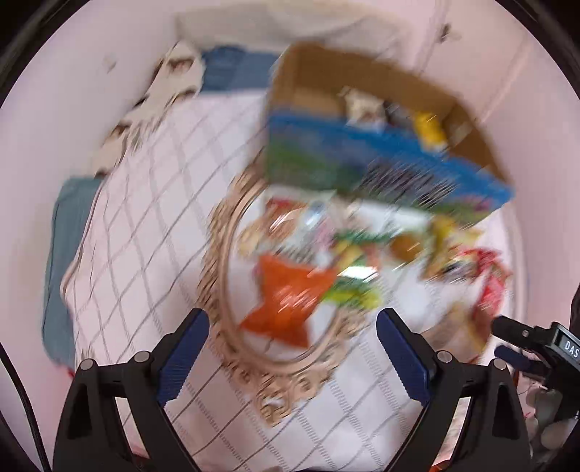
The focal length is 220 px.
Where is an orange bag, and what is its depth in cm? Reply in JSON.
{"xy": [293, 289], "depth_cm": 23.4}
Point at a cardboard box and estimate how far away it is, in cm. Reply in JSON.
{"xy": [313, 150], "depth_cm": 18.5}
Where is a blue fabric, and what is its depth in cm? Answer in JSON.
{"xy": [232, 68], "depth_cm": 93.7}
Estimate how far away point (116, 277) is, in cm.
23.4
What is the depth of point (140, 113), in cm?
72.9
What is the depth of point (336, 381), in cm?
21.3
